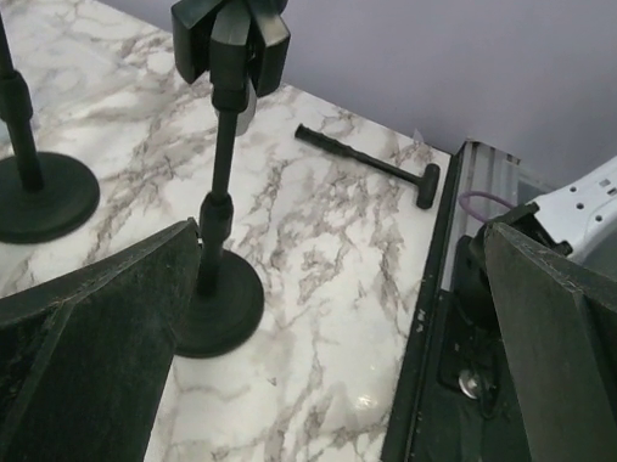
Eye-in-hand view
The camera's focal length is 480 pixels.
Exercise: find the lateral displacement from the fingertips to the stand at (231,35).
5.0 cm to the left
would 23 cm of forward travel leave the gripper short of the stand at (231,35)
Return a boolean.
False
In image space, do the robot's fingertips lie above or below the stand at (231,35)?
Below
